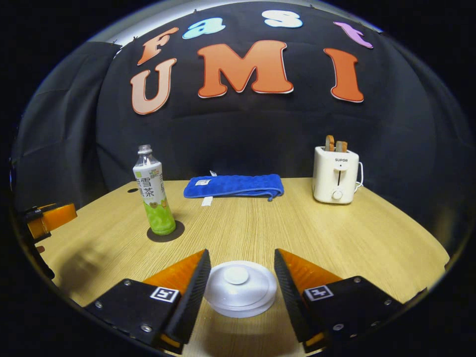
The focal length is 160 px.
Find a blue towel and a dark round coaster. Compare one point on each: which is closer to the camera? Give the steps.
Blue towel: at (235, 185), depth ≈ 58.2 cm
Dark round coaster: at (157, 238), depth ≈ 31.3 cm
Compare the depths: 31.3 < 58.2
Closer to the camera: dark round coaster
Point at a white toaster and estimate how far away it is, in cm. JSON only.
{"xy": [334, 164], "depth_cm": 39.4}
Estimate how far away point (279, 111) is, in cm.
57.3
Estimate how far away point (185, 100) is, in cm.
58.7
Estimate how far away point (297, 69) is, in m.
0.469
